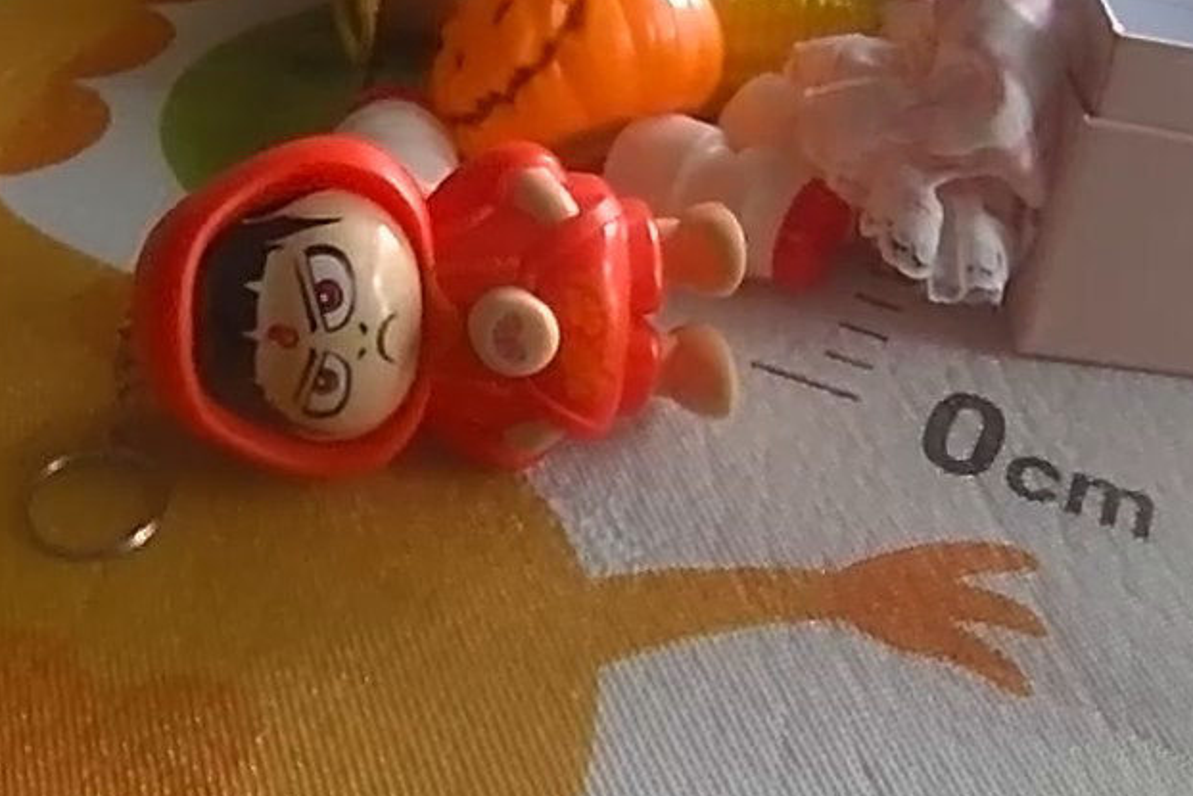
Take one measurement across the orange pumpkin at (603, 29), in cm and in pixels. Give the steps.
Real size ≈ 5.3 cm
Opposite edges: (442, 33), (720, 27)
Size in pixels = √((720 − 442)² + (33 − 27)²) = 278 px
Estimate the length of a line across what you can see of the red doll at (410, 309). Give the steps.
Real size ≈ 7.8 cm
Opposite edges: (136, 298), (657, 319)
Size in pixels = √((657 − 136)² + (319 − 298)²) = 521 px
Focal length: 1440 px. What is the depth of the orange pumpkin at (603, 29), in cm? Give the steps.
Distance = focal length × real size / size in pixels = 1440 × 5.3 / 278 = 27.5 cm
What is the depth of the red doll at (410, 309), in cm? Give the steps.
Distance = focal length × real size / size in pixels = 1440 × 7.8 / 521 = 21.6 cm
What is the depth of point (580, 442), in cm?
23.9
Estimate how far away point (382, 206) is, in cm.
20.8
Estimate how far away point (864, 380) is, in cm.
25.8
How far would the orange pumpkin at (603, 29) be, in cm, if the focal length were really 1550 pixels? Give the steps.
Distance = focal length × real size / size in pixels = 1550 × 5.3 / 278 = 29.6 cm
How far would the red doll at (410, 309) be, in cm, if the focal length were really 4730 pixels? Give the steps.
Distance = focal length × real size / size in pixels = 4730 × 7.8 / 521 = 70.8 cm
